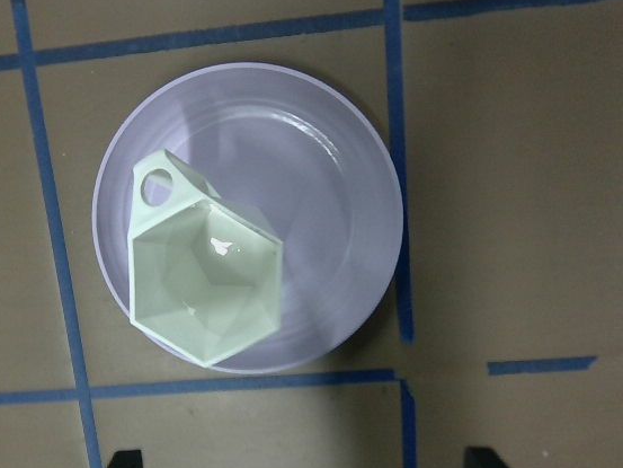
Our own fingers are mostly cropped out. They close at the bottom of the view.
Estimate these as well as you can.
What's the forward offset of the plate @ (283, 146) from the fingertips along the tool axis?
Roughly 19.3 centimeters ahead of the tips.
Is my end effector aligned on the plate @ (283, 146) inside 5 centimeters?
no
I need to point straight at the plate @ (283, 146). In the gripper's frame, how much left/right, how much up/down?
Shift 0.1 centimeters to the left and 11.6 centimeters up.
